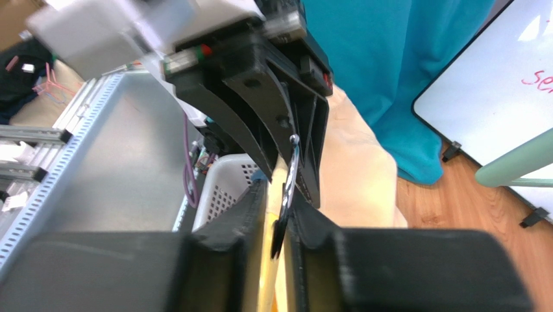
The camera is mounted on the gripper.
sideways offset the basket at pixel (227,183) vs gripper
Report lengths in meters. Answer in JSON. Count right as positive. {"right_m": -0.078}
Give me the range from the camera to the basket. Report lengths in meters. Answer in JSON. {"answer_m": 0.481}
